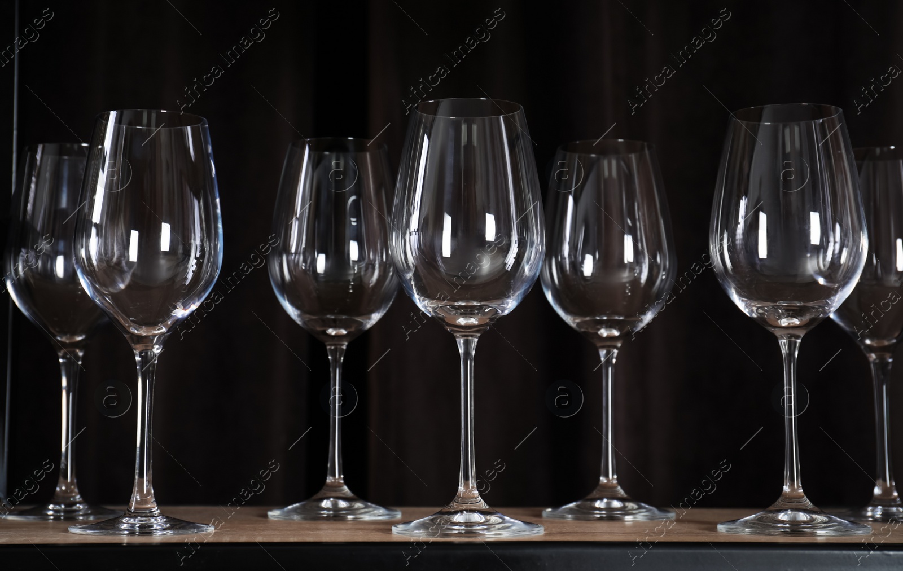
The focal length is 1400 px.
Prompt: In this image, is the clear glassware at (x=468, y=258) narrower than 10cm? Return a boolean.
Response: true

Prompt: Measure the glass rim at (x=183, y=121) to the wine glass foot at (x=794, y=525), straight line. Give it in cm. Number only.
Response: 37

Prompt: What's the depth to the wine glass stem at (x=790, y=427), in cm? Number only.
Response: 73

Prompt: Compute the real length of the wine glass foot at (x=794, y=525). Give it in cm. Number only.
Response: 7

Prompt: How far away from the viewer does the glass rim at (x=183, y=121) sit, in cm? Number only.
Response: 73

